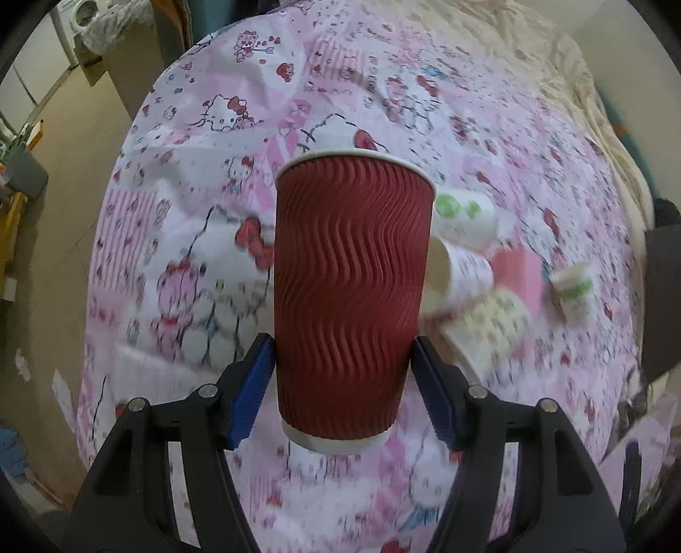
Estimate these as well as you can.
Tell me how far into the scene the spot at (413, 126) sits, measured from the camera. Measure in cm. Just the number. 30.3
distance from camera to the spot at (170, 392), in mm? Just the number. 162
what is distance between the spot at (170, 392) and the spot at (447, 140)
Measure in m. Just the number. 0.430
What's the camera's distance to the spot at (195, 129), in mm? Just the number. 207
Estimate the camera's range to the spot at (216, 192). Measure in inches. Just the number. 8.0
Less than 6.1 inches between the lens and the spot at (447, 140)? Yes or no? No.
